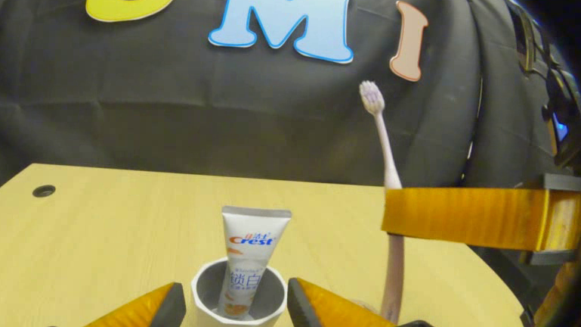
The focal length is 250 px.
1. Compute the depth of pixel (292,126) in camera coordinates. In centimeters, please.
Roughly 68.4 cm from the viewpoint.
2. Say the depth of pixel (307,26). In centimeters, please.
It's 58.9 cm away.
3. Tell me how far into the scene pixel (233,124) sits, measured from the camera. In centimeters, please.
That's 63.5 cm.
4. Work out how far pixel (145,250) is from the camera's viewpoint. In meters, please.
The depth is 0.301 m.
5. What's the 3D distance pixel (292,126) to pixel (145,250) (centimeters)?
Approximately 52.1 cm.
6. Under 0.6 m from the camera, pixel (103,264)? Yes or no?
yes
